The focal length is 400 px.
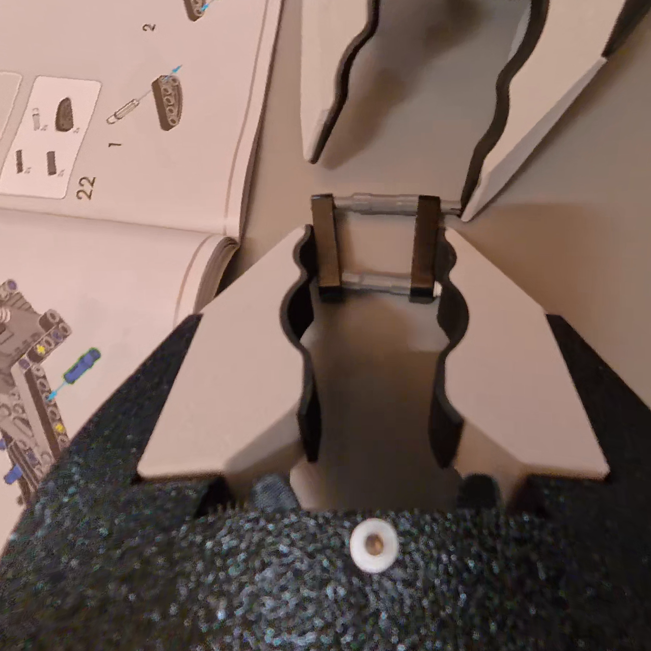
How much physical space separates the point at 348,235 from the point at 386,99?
0.060 metres

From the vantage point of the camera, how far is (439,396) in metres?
0.077

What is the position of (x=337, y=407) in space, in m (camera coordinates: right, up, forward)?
(0.006, -0.028, 0.149)

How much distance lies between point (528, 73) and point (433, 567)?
122 mm

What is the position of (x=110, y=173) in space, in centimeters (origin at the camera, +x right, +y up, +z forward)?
(-8.4, 6.2, 16.4)

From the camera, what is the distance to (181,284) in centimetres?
13.5

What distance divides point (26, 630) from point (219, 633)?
0.079ft

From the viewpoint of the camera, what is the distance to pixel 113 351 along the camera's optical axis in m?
0.140

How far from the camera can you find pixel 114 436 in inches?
2.97

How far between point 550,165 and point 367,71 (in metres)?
0.085

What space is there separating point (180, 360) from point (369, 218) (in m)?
0.092

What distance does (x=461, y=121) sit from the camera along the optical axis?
0.145 m

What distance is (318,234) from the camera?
142 millimetres

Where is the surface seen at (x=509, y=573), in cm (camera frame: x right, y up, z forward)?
(2.3, -2.9, 4.9)

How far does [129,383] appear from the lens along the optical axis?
84mm

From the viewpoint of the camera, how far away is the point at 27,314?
0.470ft

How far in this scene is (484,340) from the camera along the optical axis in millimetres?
84

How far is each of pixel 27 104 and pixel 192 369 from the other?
0.544 ft
